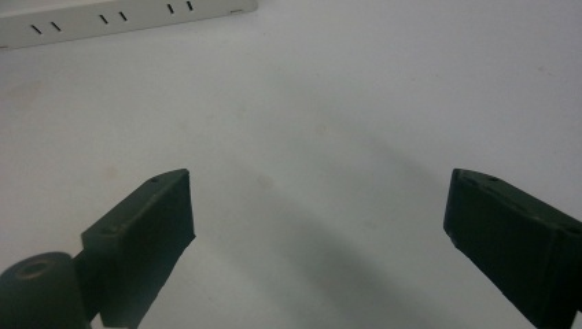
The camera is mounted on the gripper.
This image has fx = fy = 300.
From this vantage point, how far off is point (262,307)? 136 mm
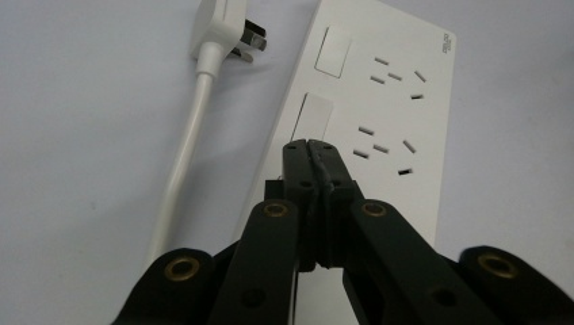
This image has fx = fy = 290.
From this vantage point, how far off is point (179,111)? 154 mm
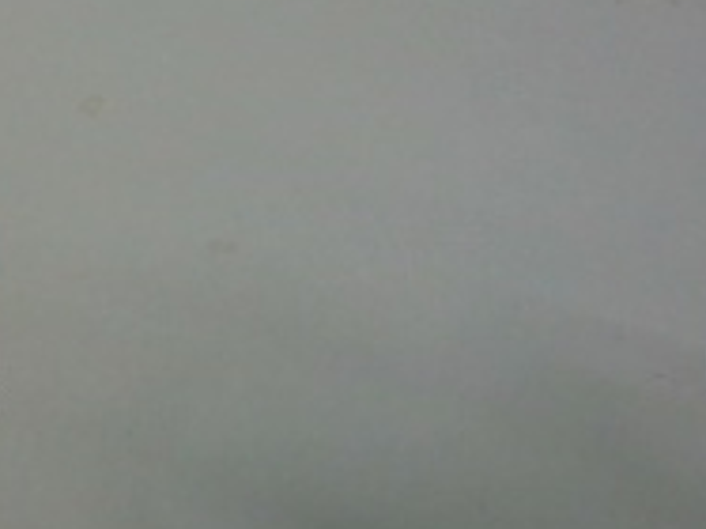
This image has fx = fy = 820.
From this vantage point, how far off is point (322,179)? 188 mm
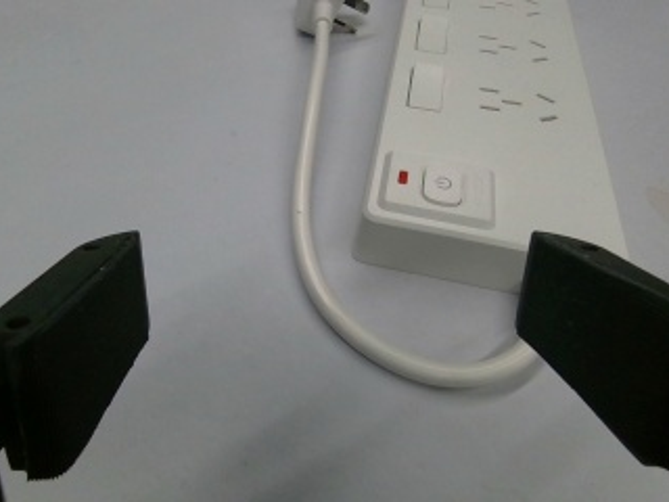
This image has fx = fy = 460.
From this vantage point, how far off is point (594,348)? 84 mm
